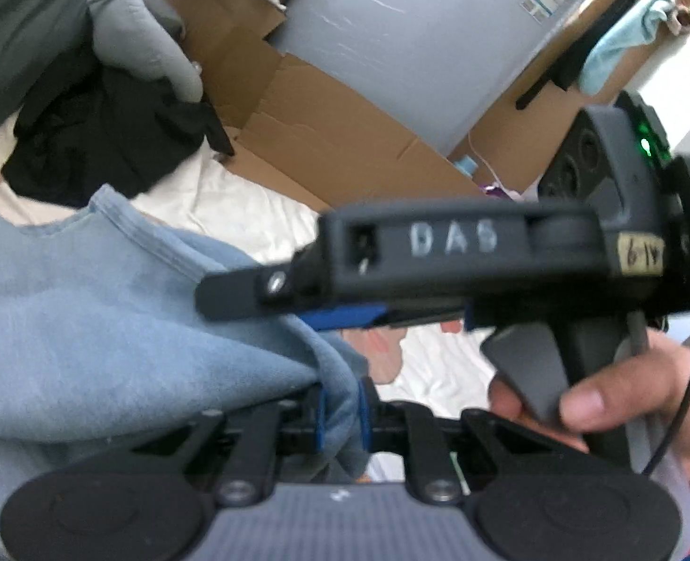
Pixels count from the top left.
Question: How far does the camera sit from the spot at pixel <285, 115>?
Answer: 59.3 cm

Question: Verify: the spot at pixel <496, 79> has smaller depth from the camera than the spot at pixel <470, 438>.
Answer: no

Question: Give me the range from the camera to the spot at pixel <392, 22>.
Answer: 47.4 cm

Question: Estimate the distance from the camera to the spot at pixel <586, 75>.
Answer: 58.4 cm

Question: depth of the spot at pixel <451, 459>
Answer: 6.7 cm

